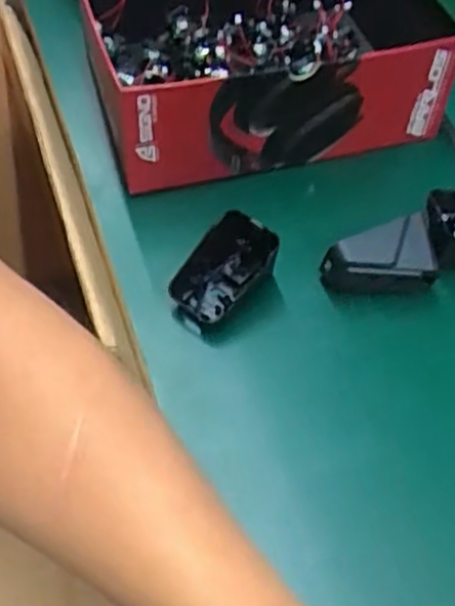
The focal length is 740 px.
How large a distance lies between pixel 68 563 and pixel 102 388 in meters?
0.076

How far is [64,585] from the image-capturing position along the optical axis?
418mm

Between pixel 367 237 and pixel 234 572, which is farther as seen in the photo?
pixel 367 237

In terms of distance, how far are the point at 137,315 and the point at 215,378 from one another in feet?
0.216

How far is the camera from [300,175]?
53.1 cm

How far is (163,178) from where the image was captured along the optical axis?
52.3 cm

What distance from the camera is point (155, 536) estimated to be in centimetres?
29.9

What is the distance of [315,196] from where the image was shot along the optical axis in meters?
0.522

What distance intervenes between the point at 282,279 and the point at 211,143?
10.8 centimetres

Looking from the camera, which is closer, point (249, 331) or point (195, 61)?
point (249, 331)

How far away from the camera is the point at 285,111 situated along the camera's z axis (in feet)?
1.610

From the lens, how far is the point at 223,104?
1.538 ft

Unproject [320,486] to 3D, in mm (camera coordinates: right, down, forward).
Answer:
(49, 98, 399)

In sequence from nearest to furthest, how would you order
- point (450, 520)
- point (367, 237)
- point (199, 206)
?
point (450, 520)
point (367, 237)
point (199, 206)

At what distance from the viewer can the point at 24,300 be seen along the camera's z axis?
321 millimetres

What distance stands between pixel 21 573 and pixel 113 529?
142 millimetres

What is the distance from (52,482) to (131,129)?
258 millimetres

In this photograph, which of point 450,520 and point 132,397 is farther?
point 450,520

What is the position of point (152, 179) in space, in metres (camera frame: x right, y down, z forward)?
(-0.054, -0.088, 0.520)

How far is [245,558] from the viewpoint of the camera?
318 mm

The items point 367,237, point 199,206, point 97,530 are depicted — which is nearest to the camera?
point 97,530

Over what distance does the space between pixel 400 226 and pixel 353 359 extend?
0.085 m

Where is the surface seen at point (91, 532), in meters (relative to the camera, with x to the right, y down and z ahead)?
(-0.056, 0.095, 0.303)
